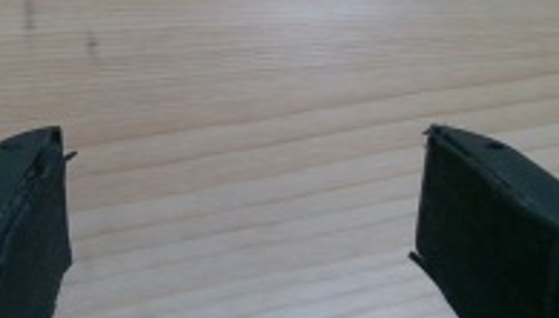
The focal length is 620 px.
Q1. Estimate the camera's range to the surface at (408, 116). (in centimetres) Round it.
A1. It's about 23 cm away.

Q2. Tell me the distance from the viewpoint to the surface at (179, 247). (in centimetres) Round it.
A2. Estimated at 18 cm.

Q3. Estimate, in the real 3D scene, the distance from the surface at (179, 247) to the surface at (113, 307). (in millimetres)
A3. approx 25 mm

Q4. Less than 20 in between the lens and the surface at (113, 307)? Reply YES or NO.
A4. YES

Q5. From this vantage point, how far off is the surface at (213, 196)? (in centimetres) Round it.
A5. 19 cm, roughly.

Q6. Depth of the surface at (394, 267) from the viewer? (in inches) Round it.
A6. Its depth is about 8 in.

